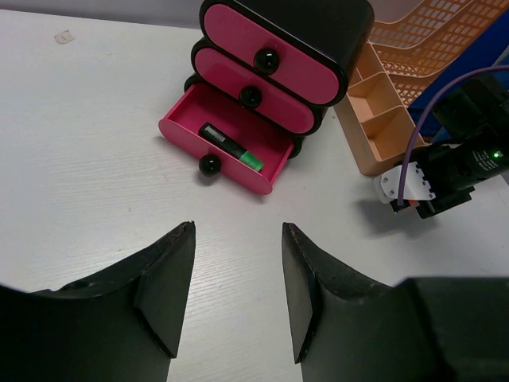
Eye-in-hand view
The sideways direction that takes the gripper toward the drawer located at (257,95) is right.
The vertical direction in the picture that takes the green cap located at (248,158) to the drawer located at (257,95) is up.
